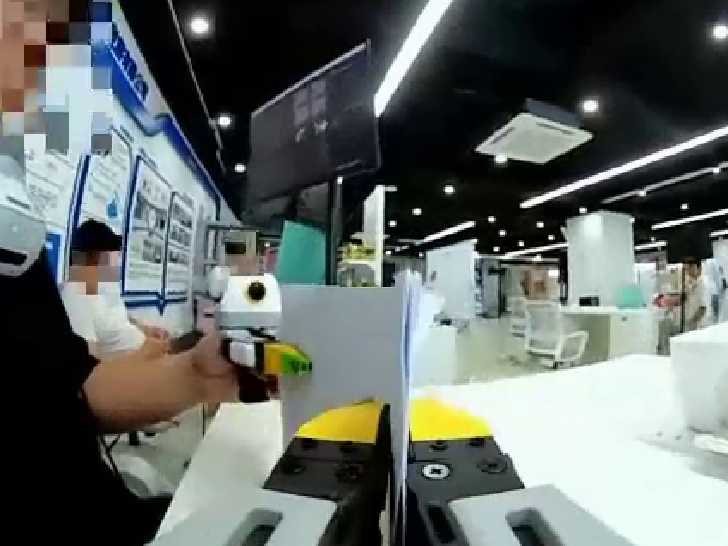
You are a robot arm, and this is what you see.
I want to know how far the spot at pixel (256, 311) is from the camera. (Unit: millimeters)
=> 390 mm
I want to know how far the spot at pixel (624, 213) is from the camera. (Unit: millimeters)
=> 4825 mm
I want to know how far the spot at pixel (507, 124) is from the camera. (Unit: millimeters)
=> 2903 mm
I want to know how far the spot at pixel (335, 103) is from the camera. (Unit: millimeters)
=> 910 mm
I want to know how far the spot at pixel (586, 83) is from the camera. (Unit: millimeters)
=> 2460 mm
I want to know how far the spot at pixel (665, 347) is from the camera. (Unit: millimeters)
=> 2883 mm
